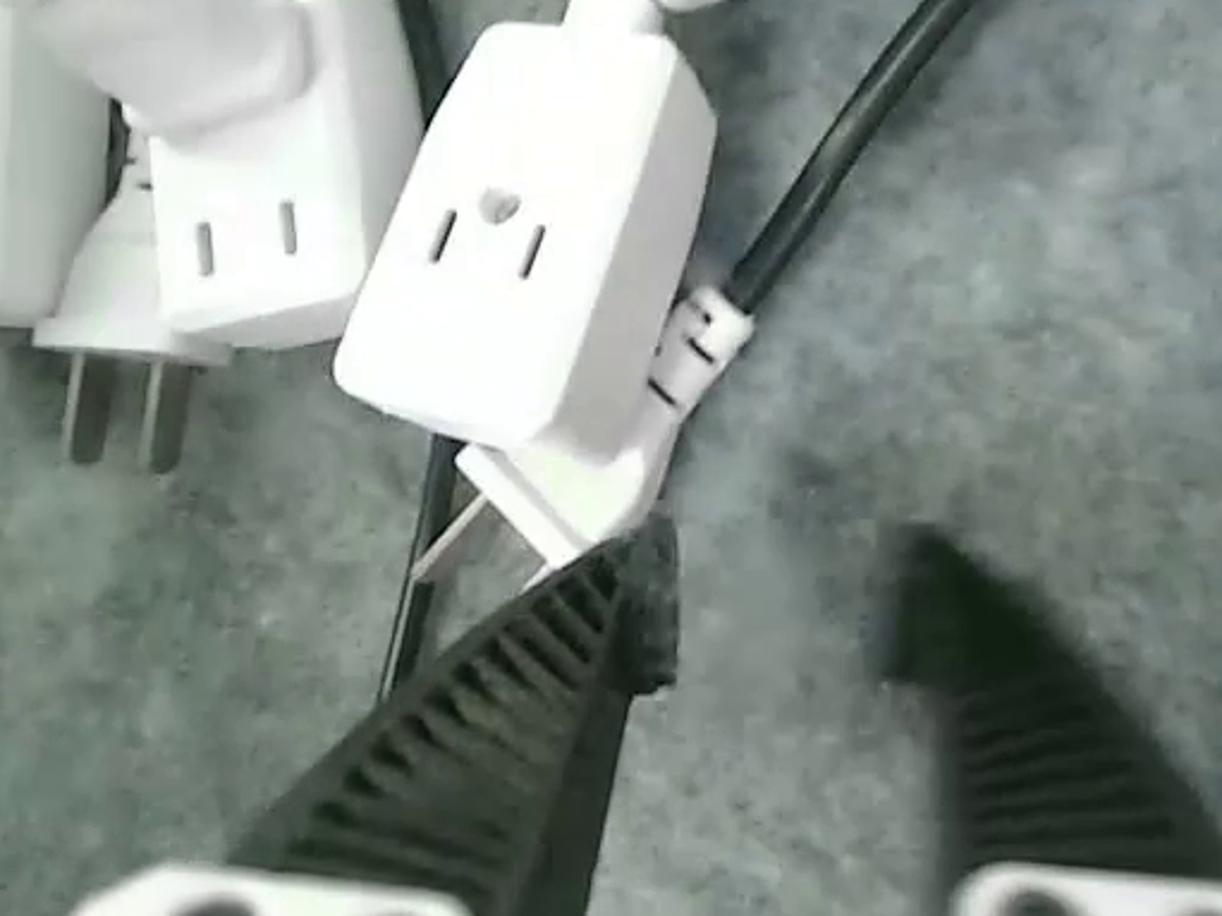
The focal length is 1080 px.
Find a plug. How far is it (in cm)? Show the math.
Location: (508, 324)
Endpoints: (417, 163), (682, 269)
Span in pixels = √((682 - 417)² + (269 - 163)²) = 285 px
True span ≈ 3.2 cm
Depth = focal length · true span / span in pixels = 1080 · 3.2 / 285 = 12.1 cm
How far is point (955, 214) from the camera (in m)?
0.135
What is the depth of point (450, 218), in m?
0.122
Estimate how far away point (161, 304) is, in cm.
13.2
